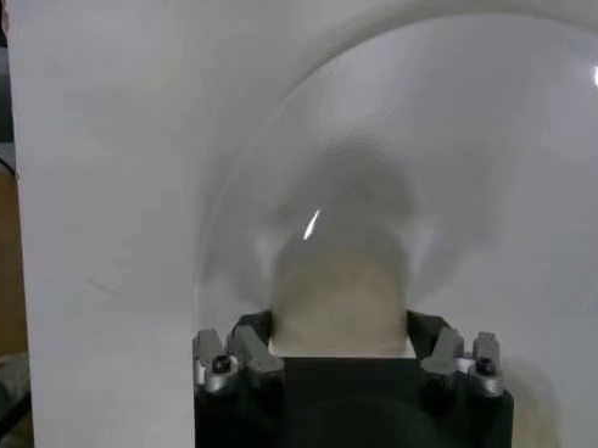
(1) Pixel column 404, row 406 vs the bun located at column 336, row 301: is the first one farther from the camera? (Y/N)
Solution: N
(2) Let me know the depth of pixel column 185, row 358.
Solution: It's roughly 251 mm from the lens.
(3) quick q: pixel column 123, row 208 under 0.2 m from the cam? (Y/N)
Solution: N
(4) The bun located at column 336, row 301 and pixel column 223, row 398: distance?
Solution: roughly 99 mm
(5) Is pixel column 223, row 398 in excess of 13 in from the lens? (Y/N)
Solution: N
